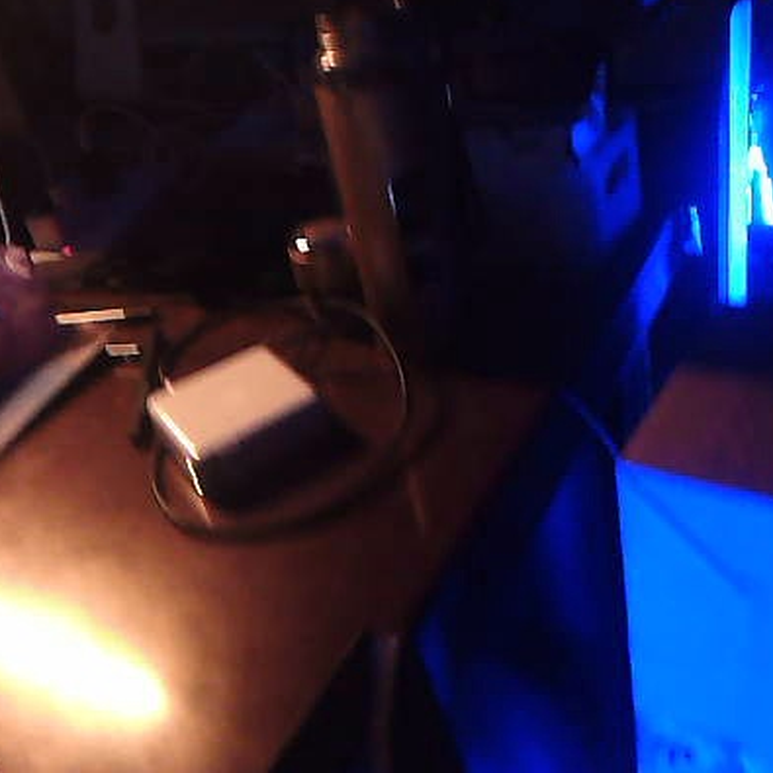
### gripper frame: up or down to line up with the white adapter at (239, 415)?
You'd move down.

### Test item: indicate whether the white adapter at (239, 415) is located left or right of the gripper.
The white adapter at (239, 415)? left.

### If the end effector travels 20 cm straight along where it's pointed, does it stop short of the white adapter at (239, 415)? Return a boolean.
true

